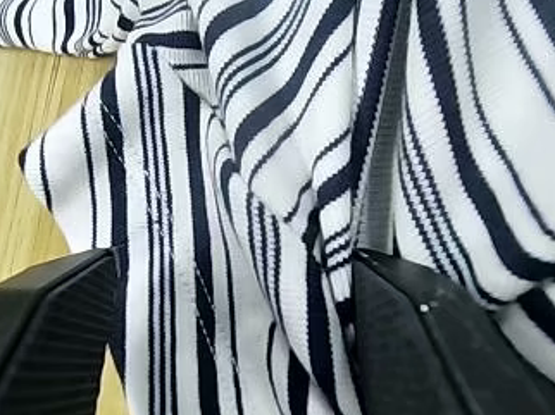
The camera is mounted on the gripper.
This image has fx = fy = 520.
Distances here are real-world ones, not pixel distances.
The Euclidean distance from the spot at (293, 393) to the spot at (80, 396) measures 4.3 centimeters.
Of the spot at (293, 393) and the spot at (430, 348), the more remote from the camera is the spot at (293, 393).
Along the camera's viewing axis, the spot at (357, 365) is 9.1 centimeters out.
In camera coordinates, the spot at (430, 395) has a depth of 6.2 centimeters.
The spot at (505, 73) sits 8.3 centimeters from the camera.
